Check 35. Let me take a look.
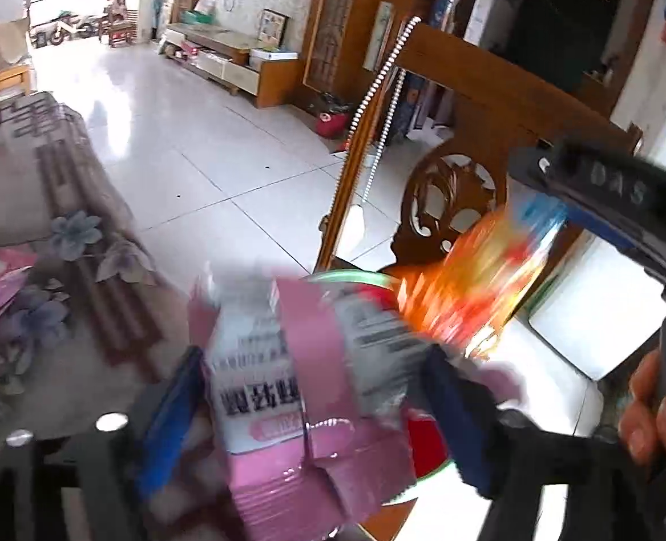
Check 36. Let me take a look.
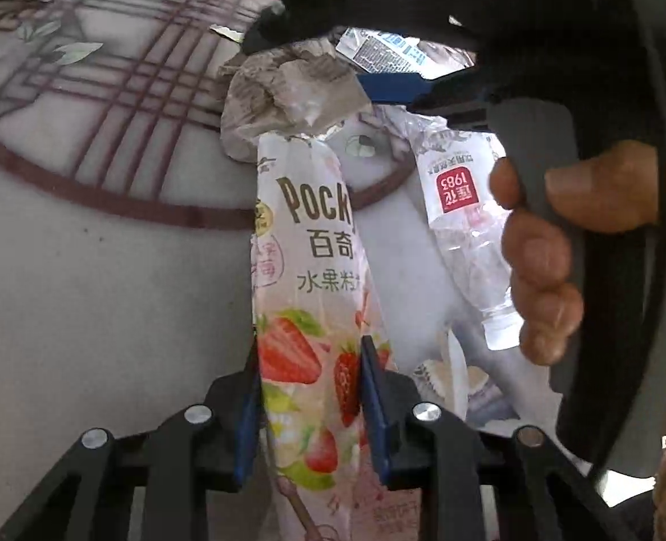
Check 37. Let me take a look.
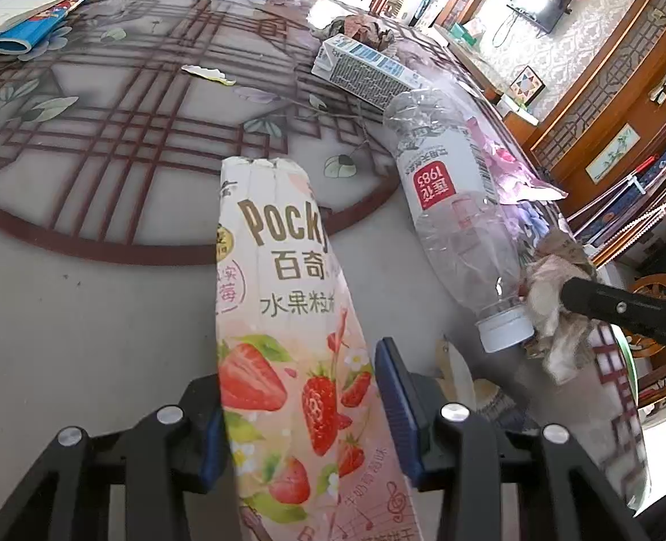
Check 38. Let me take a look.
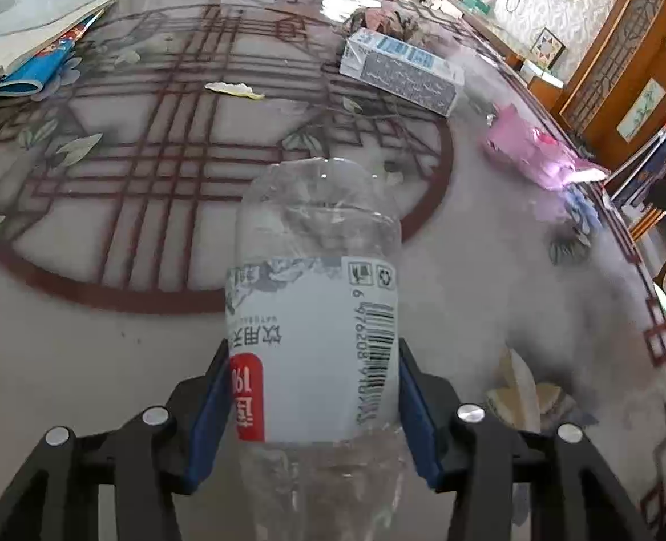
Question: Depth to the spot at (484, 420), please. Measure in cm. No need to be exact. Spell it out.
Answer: seven centimetres

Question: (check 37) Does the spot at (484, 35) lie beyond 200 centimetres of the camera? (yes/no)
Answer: yes

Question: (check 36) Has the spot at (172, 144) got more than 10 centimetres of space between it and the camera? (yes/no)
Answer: yes

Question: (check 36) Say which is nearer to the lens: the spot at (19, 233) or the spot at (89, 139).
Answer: the spot at (19, 233)

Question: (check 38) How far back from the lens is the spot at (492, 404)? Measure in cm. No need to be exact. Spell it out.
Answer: sixteen centimetres

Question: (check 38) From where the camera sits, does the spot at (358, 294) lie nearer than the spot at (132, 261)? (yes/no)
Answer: yes

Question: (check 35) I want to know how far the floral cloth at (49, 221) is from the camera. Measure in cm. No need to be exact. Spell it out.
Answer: twenty-four centimetres

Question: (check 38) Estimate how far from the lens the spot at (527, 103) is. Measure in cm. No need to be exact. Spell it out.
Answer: thirty-nine centimetres

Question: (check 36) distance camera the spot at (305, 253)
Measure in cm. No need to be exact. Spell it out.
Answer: eleven centimetres

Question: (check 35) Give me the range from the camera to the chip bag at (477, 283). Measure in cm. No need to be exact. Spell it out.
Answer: nineteen centimetres

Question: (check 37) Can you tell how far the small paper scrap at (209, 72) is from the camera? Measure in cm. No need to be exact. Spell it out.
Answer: twenty-four centimetres

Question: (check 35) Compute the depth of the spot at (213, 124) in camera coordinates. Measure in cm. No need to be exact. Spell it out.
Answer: two hundred four centimetres

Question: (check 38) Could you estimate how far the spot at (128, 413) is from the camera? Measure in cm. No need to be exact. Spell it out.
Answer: twelve centimetres

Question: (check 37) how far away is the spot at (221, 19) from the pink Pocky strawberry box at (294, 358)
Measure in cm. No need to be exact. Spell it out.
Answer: forty centimetres

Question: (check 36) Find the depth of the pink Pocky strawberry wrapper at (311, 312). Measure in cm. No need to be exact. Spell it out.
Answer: ten centimetres

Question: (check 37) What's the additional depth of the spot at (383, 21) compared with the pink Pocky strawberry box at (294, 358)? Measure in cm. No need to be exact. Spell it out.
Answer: forty-seven centimetres

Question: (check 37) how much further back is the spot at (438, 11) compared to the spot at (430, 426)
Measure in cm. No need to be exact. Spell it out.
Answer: three hundred forty-one centimetres

